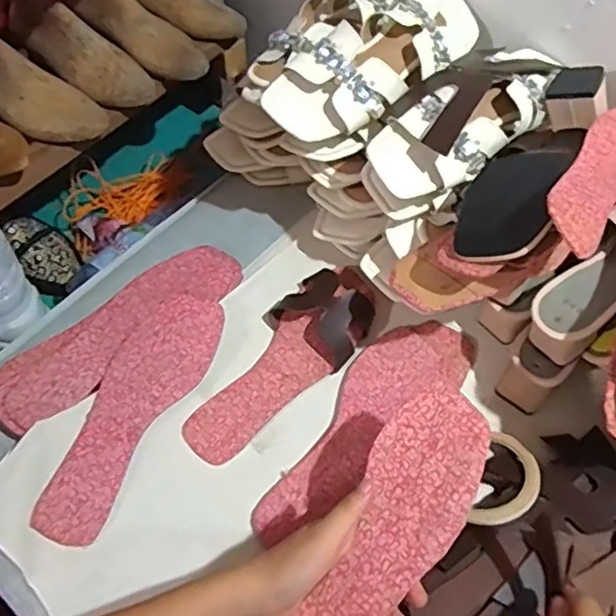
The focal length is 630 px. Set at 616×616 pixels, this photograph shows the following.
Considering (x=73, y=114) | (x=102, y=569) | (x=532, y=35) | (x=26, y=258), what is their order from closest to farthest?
1. (x=102, y=569)
2. (x=532, y=35)
3. (x=73, y=114)
4. (x=26, y=258)

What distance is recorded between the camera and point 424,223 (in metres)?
0.618

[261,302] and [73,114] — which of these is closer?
[261,302]

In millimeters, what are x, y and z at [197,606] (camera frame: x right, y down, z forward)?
(-68, 185, 424)

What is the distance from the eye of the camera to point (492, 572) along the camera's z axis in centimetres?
51.8

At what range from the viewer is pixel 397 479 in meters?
0.492

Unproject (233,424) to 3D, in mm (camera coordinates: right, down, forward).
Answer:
(-69, 108, 619)

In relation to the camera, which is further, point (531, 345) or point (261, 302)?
point (261, 302)

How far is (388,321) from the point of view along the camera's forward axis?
683 millimetres

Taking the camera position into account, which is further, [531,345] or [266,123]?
[266,123]

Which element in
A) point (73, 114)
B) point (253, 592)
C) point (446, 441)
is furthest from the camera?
point (73, 114)

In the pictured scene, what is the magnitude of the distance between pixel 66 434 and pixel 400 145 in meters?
0.407

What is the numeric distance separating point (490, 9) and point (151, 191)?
0.541 m

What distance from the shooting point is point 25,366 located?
0.638 meters

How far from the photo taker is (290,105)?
585 mm

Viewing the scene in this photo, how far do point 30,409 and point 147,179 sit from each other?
441mm

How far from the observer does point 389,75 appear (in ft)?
1.903

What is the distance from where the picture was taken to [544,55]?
644 millimetres

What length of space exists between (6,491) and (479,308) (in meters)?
0.485

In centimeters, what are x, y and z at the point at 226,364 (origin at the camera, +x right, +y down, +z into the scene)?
(-8.0, 5.3, 64.6)

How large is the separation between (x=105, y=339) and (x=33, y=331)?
0.321 ft

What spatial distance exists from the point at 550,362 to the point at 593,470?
102 mm

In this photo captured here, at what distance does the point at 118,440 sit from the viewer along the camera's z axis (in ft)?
1.975
